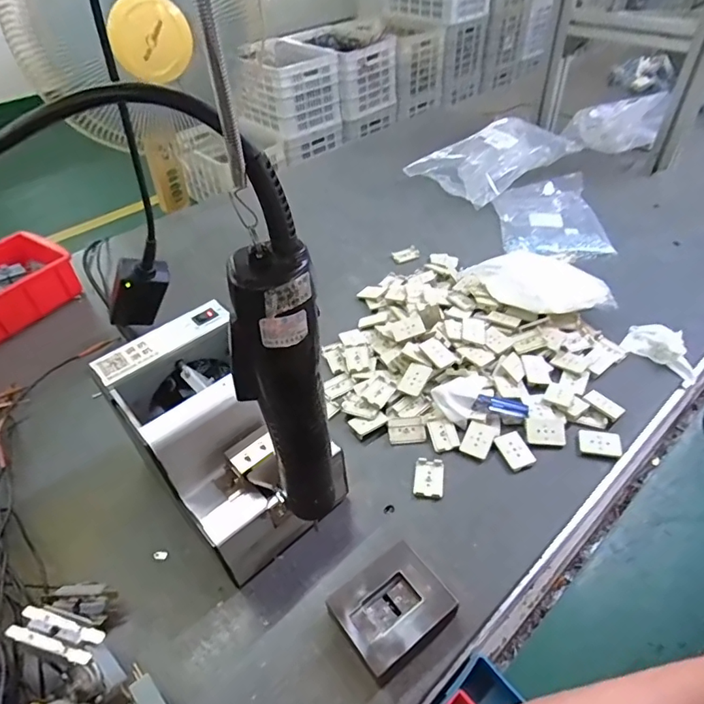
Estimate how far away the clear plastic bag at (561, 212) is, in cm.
79.2
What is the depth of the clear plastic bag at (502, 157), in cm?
91.1
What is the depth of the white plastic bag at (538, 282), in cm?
62.1
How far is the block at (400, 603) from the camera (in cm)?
38.9
